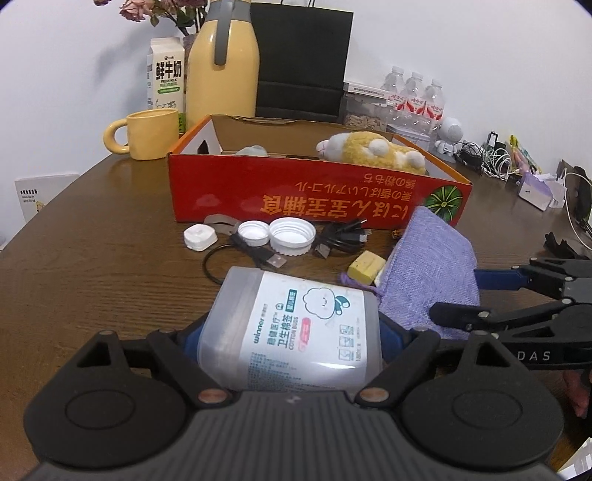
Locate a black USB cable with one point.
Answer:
[259, 255]

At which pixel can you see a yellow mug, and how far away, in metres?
[148,135], 0.380 metres

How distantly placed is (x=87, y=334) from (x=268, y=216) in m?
0.190

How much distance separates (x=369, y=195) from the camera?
262 millimetres

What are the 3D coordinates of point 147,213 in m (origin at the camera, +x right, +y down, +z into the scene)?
(-0.158, -0.036, 0.268)

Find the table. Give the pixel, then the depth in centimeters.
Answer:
(93,259), 19.9 centimeters

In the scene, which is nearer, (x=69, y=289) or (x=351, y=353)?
(x=351, y=353)

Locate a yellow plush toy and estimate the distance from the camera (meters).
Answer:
(374, 152), 0.265 meters

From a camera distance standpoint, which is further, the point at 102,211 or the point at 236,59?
the point at 236,59

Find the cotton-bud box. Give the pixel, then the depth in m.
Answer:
[296, 329], 0.117 m

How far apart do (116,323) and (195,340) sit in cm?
8.8

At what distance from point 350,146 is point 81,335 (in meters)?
0.299

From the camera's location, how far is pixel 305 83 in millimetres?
543

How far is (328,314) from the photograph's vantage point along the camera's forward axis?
0.413 feet

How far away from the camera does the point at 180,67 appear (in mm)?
464

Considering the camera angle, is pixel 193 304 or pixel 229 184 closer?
pixel 193 304

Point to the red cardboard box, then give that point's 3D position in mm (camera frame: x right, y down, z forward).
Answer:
[296, 200], at (2, -44, 256)

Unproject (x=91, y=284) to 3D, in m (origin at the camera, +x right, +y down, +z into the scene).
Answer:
(-0.162, 0.030, 0.177)

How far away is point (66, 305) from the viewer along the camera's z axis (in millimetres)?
155

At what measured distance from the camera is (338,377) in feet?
0.340

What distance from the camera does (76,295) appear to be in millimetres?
165

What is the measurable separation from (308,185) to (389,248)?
10.2 cm

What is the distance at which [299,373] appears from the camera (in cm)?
10.5
